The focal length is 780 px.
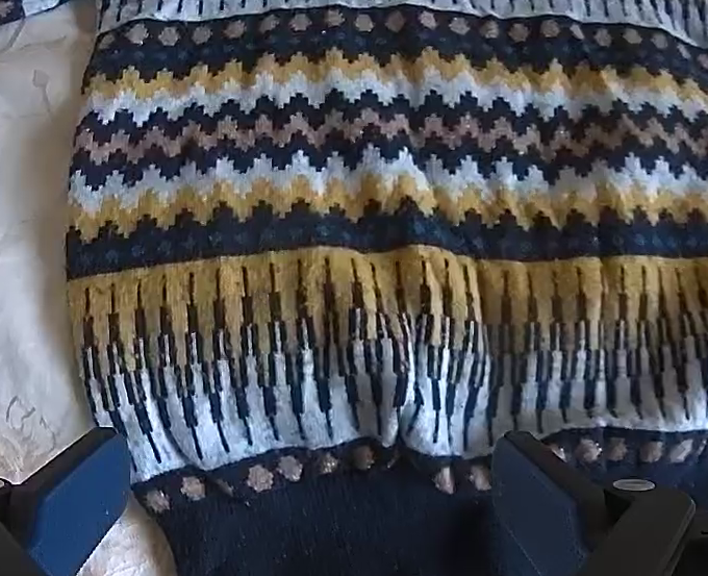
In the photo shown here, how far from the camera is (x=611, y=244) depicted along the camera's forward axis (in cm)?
34.6

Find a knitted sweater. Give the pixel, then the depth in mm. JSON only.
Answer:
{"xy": [447, 156], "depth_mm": 361}

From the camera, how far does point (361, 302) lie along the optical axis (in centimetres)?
31.8

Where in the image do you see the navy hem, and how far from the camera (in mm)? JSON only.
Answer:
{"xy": [353, 562], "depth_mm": 315}

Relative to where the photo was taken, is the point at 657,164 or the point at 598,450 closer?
the point at 598,450

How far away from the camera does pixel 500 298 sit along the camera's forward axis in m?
0.342

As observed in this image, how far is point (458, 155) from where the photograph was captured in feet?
1.188

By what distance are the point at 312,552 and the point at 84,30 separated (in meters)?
0.288

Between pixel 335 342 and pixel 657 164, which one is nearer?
pixel 335 342

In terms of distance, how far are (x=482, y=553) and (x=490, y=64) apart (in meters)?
0.238

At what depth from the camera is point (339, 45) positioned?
377 millimetres

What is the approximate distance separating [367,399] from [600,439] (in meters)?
0.101

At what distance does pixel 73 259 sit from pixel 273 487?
0.129 meters

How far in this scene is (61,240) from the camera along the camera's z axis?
334 mm

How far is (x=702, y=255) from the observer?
0.354m

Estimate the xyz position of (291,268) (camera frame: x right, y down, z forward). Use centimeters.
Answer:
(-2.6, -0.8, 32.2)

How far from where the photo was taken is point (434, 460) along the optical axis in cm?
31.1

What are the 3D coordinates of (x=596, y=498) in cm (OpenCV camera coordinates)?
(3.5, 3.0, 10.4)
